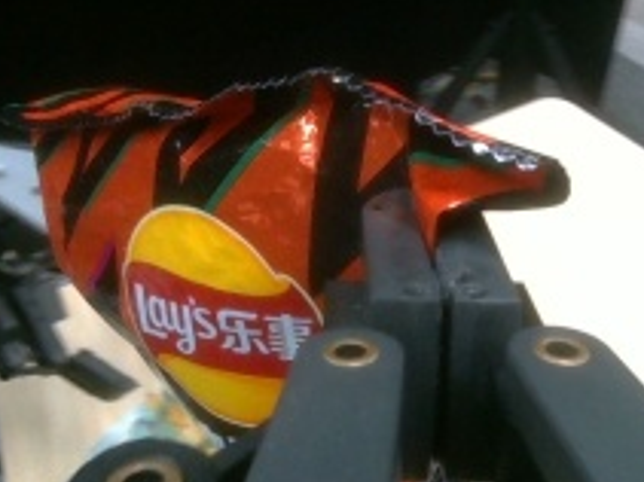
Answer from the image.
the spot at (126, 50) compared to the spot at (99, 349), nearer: the spot at (99, 349)
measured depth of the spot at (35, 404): 48 centimeters
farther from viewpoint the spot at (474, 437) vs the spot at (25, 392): the spot at (25, 392)
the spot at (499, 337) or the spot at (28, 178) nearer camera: the spot at (499, 337)
